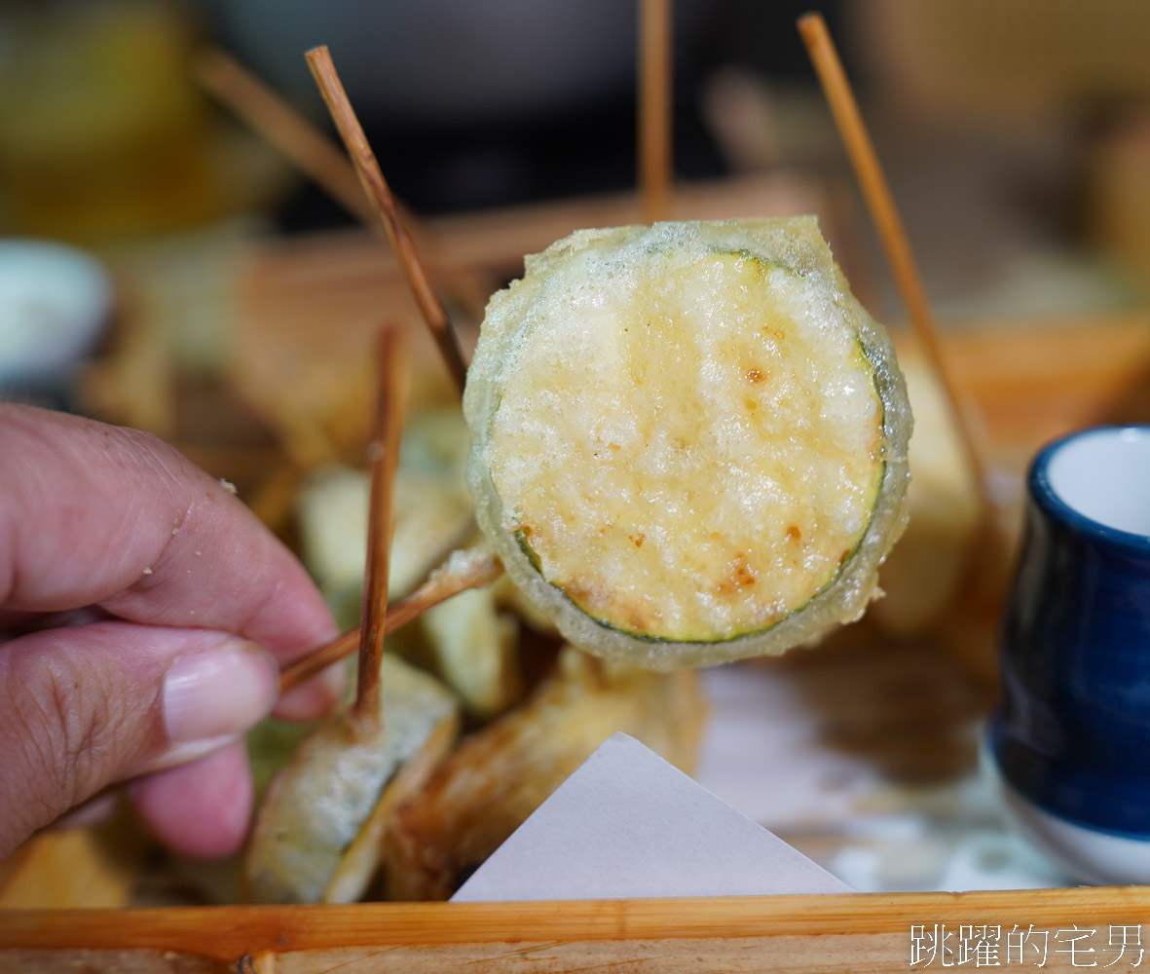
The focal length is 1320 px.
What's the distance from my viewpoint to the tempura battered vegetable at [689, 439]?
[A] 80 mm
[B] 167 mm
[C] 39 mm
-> B
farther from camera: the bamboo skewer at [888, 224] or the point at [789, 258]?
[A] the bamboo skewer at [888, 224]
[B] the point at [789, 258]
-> A
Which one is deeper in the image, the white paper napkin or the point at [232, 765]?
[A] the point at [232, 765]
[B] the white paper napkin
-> A
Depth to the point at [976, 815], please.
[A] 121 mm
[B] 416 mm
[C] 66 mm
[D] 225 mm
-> D
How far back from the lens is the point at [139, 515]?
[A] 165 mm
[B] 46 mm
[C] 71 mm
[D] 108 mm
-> A
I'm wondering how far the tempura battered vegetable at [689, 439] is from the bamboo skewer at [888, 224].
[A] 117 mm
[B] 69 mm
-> B
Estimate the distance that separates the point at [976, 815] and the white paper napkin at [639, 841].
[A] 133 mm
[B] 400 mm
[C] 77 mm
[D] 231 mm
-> C
